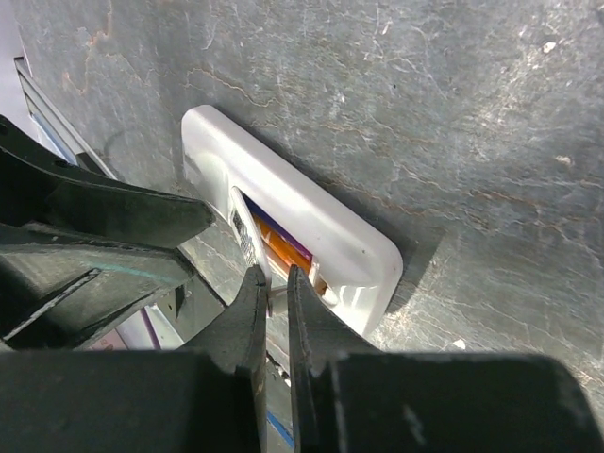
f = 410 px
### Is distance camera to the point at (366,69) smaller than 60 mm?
no

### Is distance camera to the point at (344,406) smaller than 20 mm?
no

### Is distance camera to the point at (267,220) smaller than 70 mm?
no

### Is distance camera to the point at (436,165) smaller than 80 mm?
no

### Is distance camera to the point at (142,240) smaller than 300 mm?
yes

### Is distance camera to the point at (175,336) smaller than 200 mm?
no

